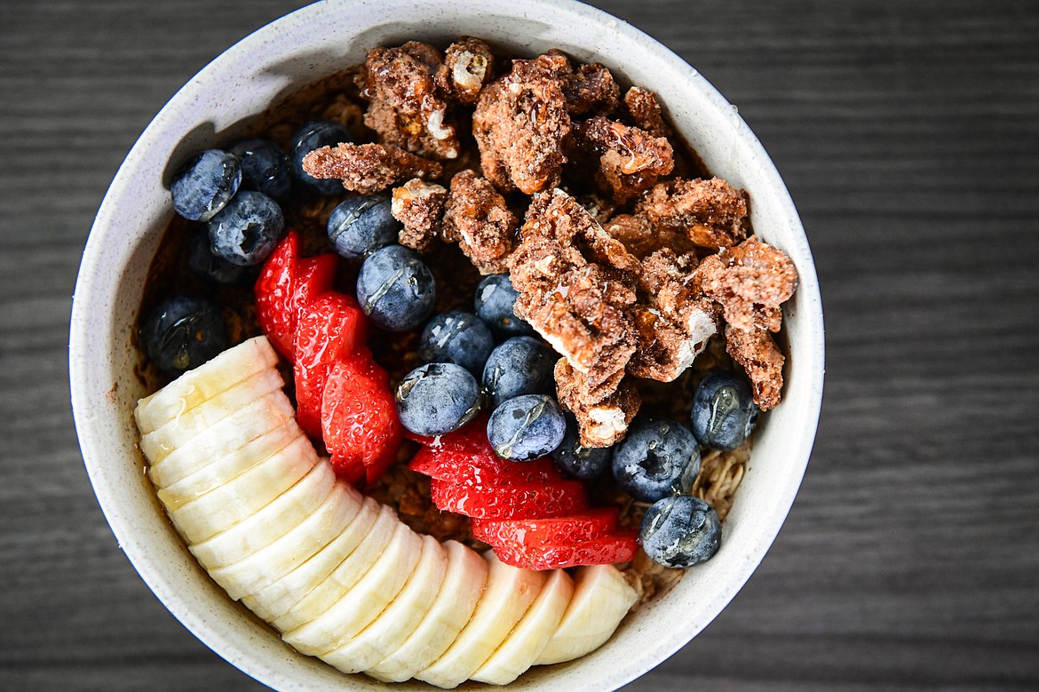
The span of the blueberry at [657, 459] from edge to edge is 16 millimetres.
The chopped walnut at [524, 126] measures 18 millimetres across.
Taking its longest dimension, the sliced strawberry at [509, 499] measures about 30 millimetres.
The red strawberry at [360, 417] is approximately 14 millimetres in width.
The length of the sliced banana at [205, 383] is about 29 millimetres.
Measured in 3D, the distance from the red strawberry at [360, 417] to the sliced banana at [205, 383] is 30 millimetres.
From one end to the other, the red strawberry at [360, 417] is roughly 25 millimetres.
